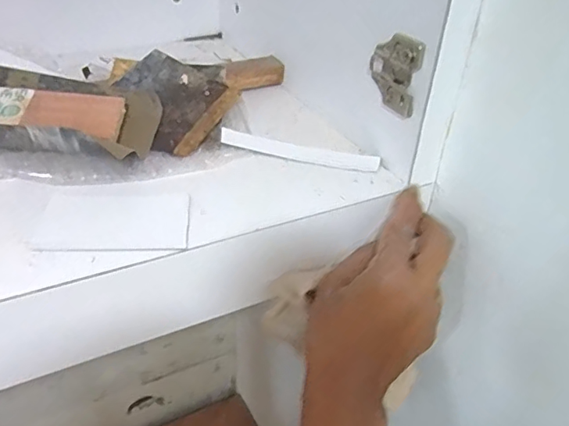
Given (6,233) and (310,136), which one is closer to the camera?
(6,233)

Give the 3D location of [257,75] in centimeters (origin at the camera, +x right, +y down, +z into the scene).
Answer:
(-2.7, -13.6, 51.3)

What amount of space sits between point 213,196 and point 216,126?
0.295ft

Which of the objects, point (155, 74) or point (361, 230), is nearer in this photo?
point (361, 230)

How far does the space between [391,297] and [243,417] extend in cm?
83.9

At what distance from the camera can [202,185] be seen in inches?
14.93

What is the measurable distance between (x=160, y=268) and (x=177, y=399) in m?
0.842

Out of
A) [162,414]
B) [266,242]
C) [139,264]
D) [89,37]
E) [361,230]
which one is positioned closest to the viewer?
[139,264]

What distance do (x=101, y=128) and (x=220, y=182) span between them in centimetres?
9.5

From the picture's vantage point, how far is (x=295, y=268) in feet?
1.251

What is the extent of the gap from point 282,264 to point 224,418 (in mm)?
793

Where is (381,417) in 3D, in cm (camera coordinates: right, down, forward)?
(6.3, 13.3, 33.6)

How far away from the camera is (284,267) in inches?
14.66

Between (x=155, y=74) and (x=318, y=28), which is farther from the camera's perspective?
(x=318, y=28)

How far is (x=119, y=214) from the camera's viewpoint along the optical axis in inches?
13.54

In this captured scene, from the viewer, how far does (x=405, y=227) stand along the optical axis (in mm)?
356

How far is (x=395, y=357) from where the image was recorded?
1.114 feet

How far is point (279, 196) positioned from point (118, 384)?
29.13 inches

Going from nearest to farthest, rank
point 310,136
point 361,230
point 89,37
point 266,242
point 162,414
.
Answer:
point 266,242 < point 361,230 < point 310,136 < point 89,37 < point 162,414

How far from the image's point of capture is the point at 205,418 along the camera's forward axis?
1053mm

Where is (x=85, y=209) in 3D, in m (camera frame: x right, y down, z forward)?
(-0.133, -0.002, 0.346)

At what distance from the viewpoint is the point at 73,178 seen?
36.4 cm

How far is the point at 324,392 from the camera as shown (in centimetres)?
32.9
